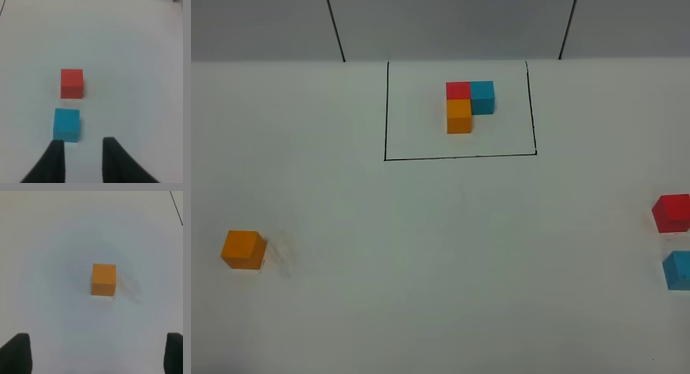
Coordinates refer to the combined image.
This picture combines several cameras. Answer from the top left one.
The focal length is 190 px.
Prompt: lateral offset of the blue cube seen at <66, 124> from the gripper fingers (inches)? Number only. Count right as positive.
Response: -0.5

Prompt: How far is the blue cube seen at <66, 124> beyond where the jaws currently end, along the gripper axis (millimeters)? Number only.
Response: 179

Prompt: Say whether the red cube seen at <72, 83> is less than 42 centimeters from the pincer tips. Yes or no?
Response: Yes.

